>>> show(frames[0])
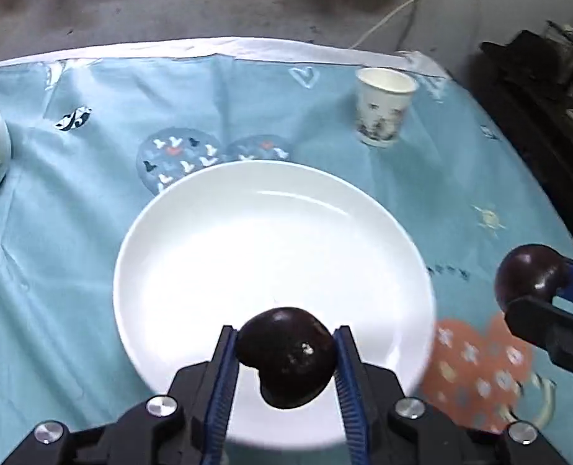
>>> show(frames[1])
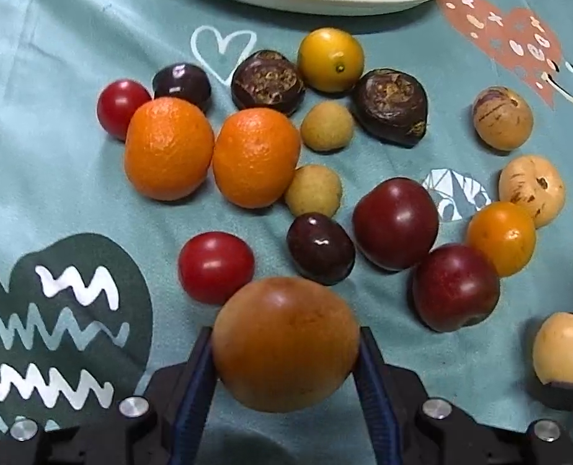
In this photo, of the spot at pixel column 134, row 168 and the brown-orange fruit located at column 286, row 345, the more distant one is the spot at pixel column 134, row 168.
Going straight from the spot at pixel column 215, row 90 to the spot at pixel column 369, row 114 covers 86 mm.
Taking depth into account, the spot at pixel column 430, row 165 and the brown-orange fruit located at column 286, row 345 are 151 mm apart.
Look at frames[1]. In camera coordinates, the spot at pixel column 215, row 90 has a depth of 201 mm.
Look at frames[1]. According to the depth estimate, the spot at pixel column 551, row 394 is 131 mm from the camera.
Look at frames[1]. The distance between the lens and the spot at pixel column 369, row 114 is 191 mm.
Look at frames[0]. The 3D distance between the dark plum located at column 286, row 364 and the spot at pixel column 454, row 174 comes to 414 mm.
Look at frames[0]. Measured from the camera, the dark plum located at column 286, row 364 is 108 mm away.
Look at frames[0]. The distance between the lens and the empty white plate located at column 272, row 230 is 344 mm.
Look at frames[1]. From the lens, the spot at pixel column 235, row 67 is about 210 mm away.
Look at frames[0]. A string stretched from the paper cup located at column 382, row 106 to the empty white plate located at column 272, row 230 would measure 197 mm.
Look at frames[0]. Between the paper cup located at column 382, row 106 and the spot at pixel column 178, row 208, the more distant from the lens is the paper cup located at column 382, row 106.
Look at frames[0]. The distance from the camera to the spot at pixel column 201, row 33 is 941 mm.
